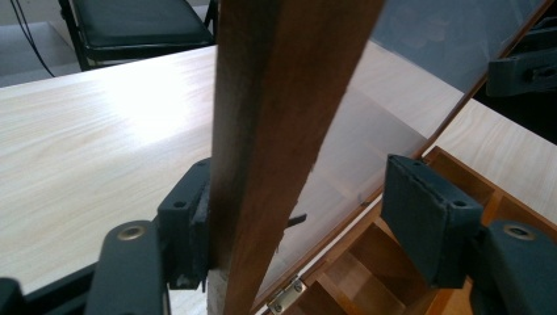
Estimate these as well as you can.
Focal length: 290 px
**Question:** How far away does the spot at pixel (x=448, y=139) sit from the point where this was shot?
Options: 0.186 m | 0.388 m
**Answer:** 0.388 m

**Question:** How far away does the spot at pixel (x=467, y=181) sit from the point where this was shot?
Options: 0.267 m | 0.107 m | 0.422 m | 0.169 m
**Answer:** 0.267 m

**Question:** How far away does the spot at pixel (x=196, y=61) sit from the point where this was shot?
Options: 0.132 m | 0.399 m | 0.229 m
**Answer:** 0.399 m

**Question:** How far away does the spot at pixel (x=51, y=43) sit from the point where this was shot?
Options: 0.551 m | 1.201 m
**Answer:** 1.201 m

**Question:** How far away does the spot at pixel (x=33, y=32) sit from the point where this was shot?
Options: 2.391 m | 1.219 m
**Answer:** 1.219 m

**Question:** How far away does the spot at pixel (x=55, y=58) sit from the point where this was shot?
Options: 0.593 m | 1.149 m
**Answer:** 1.149 m

